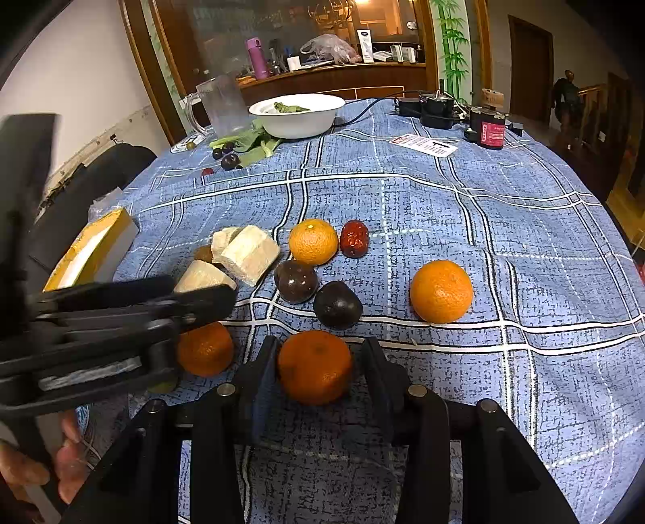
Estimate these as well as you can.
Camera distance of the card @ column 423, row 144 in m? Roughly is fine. 0.28 meters
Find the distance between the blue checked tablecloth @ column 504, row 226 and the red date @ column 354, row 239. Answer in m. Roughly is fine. 0.13 meters
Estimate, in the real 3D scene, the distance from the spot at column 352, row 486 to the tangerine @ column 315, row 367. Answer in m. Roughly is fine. 0.06 meters
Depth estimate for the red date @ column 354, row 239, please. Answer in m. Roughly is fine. 0.16 meters
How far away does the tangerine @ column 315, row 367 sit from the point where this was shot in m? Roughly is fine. 0.10 meters
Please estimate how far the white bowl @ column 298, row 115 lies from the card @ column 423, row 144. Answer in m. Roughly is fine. 0.17 meters
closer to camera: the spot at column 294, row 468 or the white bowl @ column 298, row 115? The spot at column 294, row 468
